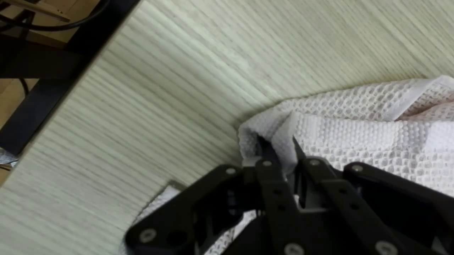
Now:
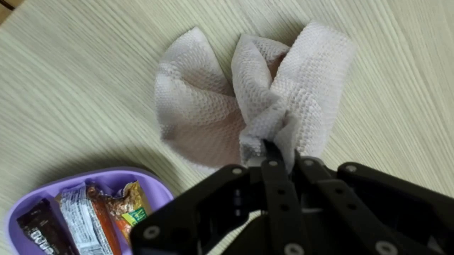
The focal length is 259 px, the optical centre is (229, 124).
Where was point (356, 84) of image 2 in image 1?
out of view
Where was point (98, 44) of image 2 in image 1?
out of view
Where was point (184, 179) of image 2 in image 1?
out of view
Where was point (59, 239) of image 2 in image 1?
out of view
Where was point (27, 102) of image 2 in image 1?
out of view
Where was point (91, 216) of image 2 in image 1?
out of view
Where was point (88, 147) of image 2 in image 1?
out of view
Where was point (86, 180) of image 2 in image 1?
out of view
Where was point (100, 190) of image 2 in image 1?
out of view
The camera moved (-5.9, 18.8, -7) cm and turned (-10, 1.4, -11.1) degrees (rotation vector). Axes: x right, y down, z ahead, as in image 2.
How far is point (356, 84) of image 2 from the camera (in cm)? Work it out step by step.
Same point in image 1: out of view, so can't triangulate
Estimated depth ~ 32.5 cm
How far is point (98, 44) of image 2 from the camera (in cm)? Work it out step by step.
Same point in image 1: out of view, so can't triangulate
Estimated depth ~ 25.5 cm
